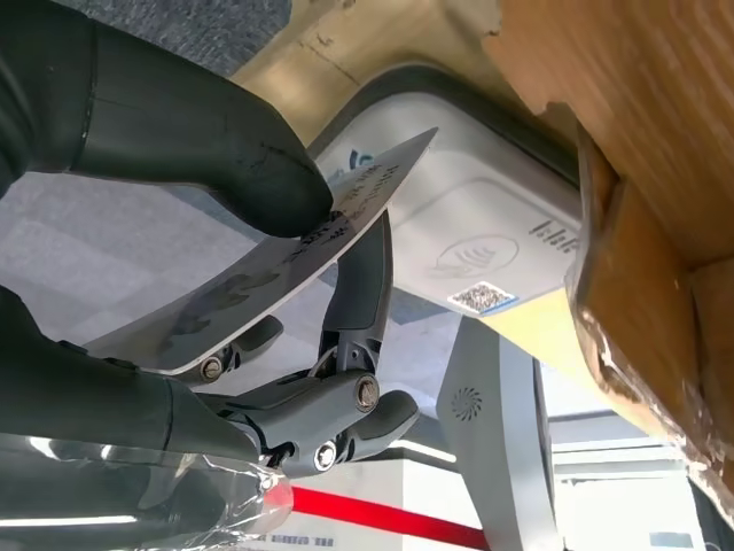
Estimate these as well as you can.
What distance is there between the card reader at (468, 231) and the spot at pixel (712, 456)?
A) 68 mm B) 144 mm C) 47 mm D) 99 mm
D
How far back from the lens is the spot at pixel (712, 456)?
A) 197 mm B) 79 mm C) 50 mm D) 125 mm
D
Tell me the distance between the camera and the card reader at (468, 231).
A) 189 mm B) 89 mm
A
Not the pixel distance, the real one: how far is the spot at pixel (465, 268) from the spot at pixel (693, 61)?
A) 110 mm B) 220 mm C) 876 mm D) 439 mm
A
What is the depth value of the spot at pixel (462, 406)?
A) 2648 mm B) 1338 mm C) 5240 mm
B
What's the length of the vector from the spot at pixel (462, 406) to the spot at pixel (501, 460)?
A) 173 mm B) 103 mm
A
